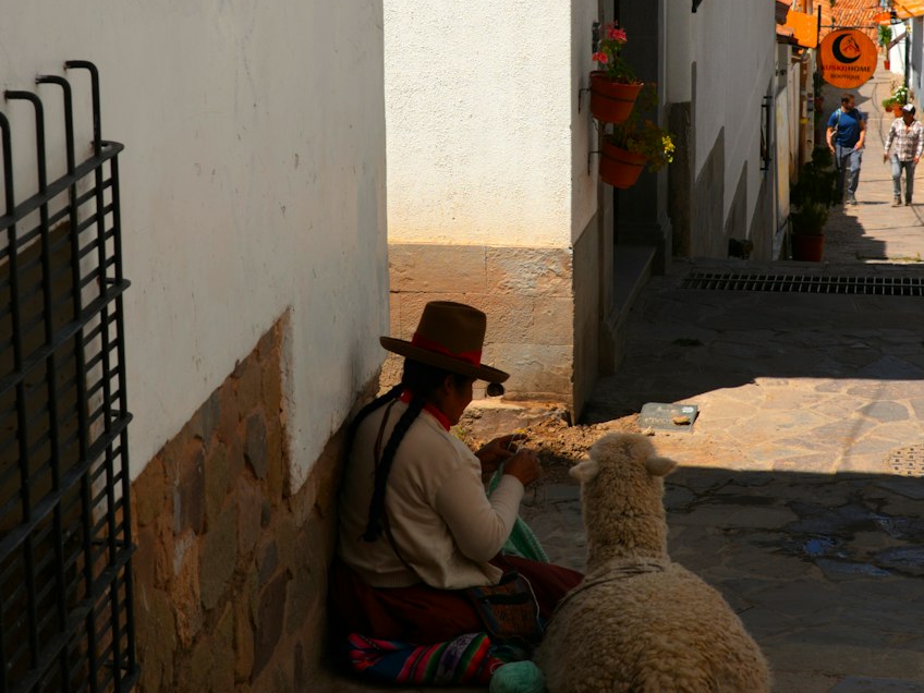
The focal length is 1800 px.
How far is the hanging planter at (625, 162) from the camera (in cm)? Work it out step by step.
Endpoints: (599, 154), (644, 171)
Actual size ≈ 23.5 cm
Size in pixels = √((644 − 599)² + (171 − 154)²) = 48 px
Distance from the camera = focal length × actual size / size in pixels = 1800 × 23.5 / 48 = 881.2 cm
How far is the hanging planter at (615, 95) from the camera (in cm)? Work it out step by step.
Endpoints: (589, 90), (641, 89)
Actual size ≈ 24.9 cm
Size in pixels = √((641 − 589)² + (90 − 89)²) = 52 px
Distance from the camera = focal length × actual size / size in pixels = 1800 × 24.9 / 52 = 861.9 cm
